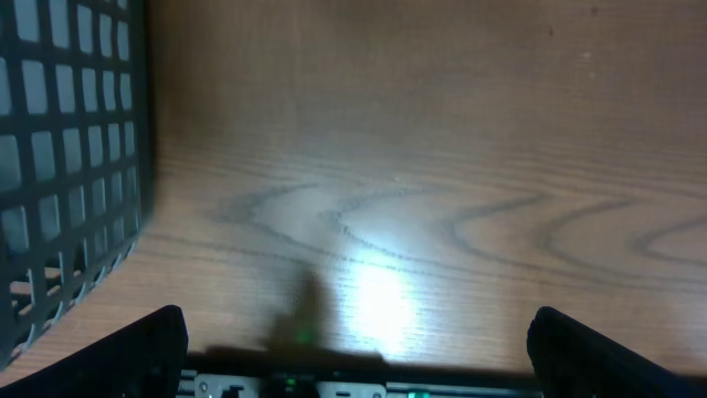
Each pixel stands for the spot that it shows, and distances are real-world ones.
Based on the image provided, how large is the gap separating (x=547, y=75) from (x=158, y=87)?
346 mm

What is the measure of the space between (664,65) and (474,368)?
344 mm

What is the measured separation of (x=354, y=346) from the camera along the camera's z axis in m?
0.39

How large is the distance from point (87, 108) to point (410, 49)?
24.5 cm

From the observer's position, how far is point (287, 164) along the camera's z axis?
33.6cm

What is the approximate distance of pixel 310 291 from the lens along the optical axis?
36.9cm

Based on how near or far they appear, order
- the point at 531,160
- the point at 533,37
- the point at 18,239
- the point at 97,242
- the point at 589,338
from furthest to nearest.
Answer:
1. the point at 531,160
2. the point at 533,37
3. the point at 97,242
4. the point at 18,239
5. the point at 589,338

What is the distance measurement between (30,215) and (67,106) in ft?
0.22

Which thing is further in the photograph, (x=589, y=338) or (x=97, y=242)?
(x=97, y=242)

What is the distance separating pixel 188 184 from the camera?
0.34m

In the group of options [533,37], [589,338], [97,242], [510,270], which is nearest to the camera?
[589,338]

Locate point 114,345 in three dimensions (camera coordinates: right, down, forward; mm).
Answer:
(-48, 29, 71)

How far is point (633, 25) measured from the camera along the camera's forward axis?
0.30m

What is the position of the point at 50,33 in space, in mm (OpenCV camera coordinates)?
(-164, -89, 191)

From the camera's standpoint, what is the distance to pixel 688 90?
1.040ft

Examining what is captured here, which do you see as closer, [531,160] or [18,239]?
[18,239]

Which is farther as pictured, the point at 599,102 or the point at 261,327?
the point at 261,327

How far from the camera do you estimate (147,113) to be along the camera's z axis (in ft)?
1.06

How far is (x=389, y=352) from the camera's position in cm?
38.8

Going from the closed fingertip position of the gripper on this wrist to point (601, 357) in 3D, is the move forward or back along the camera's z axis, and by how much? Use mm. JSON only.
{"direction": "back", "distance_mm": 28}

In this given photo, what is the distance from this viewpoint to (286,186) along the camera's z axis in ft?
1.12

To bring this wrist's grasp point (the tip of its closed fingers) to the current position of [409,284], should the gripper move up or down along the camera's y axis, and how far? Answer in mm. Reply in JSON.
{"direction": "down", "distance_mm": 53}

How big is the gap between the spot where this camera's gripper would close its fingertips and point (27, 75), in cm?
20.6

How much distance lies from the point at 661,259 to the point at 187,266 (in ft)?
1.57

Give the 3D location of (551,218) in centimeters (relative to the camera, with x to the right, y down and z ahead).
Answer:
(19.1, 1.8, 34.8)

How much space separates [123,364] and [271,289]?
12.03 inches

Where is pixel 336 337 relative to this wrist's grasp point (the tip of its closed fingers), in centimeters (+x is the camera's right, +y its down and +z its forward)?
(-2.0, 11.4, 28.8)
